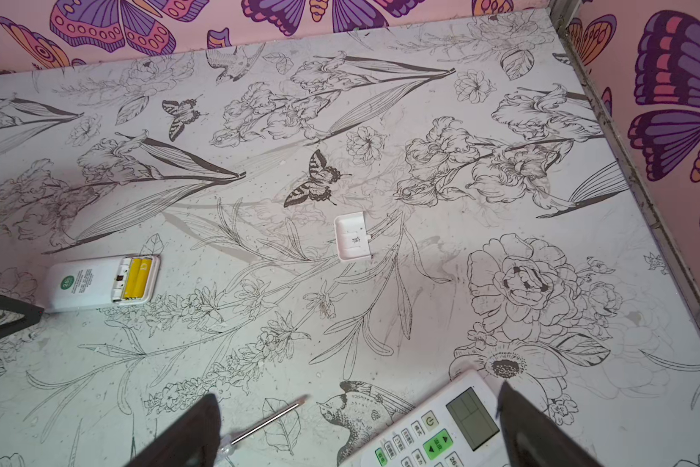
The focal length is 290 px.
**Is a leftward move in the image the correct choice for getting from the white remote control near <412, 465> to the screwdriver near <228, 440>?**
yes

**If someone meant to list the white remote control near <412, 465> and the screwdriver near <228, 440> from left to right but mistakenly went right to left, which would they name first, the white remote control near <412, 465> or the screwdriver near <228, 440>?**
the white remote control

